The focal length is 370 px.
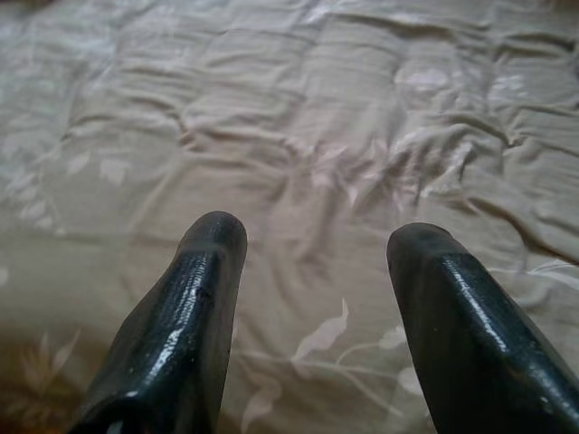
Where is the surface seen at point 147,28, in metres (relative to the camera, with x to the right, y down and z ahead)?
(-0.224, -0.298, 0.568)

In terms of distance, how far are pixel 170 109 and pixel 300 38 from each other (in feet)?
0.820

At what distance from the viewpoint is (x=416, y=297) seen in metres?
0.084

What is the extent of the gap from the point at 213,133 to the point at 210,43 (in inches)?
7.60

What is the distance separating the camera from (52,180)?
400 mm

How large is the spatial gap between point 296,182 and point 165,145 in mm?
166

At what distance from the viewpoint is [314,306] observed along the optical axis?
13.50 inches

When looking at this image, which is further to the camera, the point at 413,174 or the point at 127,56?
the point at 127,56

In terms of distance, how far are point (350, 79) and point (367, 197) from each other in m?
0.219

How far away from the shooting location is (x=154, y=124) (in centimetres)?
45.7

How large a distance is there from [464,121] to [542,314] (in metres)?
0.270

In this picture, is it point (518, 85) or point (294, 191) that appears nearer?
point (294, 191)

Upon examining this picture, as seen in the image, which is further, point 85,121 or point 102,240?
point 85,121

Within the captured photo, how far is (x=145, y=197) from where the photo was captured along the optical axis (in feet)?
1.301

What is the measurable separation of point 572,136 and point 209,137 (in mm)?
488

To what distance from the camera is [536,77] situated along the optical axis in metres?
0.562

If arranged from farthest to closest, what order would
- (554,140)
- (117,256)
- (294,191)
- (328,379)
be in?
(554,140), (294,191), (117,256), (328,379)

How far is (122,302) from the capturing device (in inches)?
13.17

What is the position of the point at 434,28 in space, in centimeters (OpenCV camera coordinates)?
(24.5, -32.1, 61.1)

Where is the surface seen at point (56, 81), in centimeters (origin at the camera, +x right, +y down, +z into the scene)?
(-31.4, -18.4, 48.8)

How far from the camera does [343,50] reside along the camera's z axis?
0.571 metres

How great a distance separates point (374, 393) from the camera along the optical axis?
12.25 inches

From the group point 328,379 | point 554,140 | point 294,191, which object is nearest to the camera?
point 328,379
